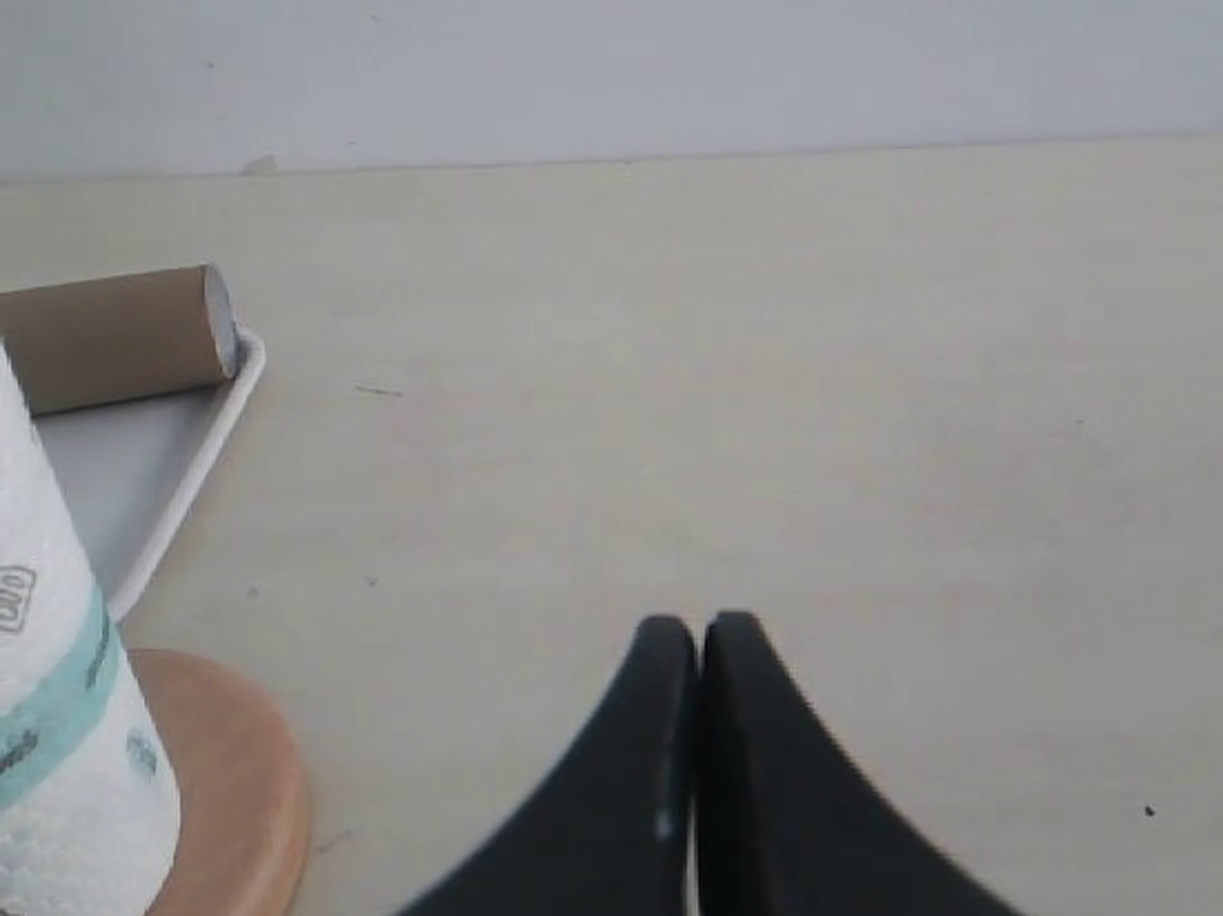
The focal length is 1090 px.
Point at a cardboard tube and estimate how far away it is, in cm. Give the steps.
Location: (105, 341)
Edges: (109, 279), (128, 400)
Apparent size = √((128 − 109)² + (400 − 279)²) = 122 px
True size ≈ 4.9 cm
Depth = focal length × true size / apparent size = 1090 × 4.9 / 122 = 43.8 cm
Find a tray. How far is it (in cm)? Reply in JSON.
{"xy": [130, 463], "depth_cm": 42.5}
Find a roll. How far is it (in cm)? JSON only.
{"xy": [85, 774], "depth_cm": 21.9}
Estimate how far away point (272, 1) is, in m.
0.592
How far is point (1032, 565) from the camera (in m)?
0.366
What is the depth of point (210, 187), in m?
0.639
